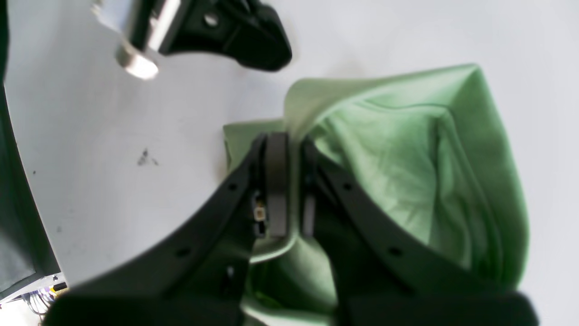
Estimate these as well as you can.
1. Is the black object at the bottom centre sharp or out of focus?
Out of focus
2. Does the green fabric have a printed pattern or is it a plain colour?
Plain colour
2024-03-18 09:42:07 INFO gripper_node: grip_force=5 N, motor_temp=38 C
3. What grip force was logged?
5 N
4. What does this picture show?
A black gripper is over a crumpled piece of green fabric on a pale surface, with another black device near the top and dark material at the left edge.
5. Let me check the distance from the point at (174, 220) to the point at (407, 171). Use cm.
18.3 centimeters
